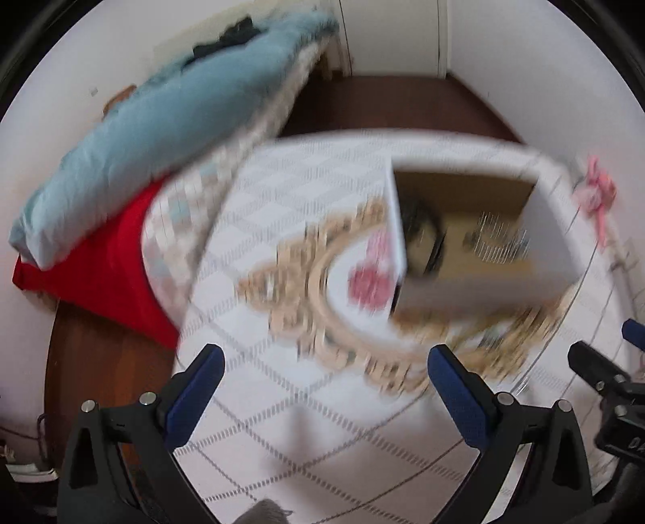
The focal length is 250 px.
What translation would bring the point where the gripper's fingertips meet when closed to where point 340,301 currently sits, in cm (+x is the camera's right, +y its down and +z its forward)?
(1.5, -1.0, 9.4)

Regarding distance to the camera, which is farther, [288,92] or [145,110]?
[288,92]

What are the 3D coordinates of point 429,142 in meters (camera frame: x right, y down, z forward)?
(0.163, -0.205, 0.323)

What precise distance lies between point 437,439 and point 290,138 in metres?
1.360

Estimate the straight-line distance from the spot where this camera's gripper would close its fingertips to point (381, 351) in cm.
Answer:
8.7

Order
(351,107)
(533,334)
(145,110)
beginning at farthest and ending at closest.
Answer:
(351,107) → (145,110) → (533,334)

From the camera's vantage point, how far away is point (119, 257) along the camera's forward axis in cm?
26.7

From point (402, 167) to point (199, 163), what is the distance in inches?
12.74

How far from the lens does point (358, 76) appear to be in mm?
1619

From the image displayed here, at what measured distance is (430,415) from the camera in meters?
0.163

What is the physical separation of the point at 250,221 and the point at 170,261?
0.120 metres

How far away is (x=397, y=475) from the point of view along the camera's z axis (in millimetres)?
142

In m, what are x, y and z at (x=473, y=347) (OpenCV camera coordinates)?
(0.131, 0.065, 0.181)

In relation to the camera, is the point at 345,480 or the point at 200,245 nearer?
the point at 345,480

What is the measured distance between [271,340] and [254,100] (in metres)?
0.473

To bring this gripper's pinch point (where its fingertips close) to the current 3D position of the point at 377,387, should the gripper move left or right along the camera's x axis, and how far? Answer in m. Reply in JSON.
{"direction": "right", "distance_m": 0.043}

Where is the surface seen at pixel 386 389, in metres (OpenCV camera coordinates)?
(0.050, 0.094, 0.181)

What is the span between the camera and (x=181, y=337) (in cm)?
23.0

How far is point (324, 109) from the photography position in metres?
1.308

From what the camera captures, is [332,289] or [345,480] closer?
[345,480]

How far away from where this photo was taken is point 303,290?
0.236 metres

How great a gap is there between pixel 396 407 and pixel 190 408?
159 millimetres

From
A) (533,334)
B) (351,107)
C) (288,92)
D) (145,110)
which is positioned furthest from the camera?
(351,107)

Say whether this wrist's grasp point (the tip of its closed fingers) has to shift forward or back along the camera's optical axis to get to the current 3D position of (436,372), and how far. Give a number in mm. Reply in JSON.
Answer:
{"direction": "back", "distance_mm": 33}

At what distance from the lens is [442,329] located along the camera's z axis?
0.196 meters

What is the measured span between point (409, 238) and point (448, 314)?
0.288 feet

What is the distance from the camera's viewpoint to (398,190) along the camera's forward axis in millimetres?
225
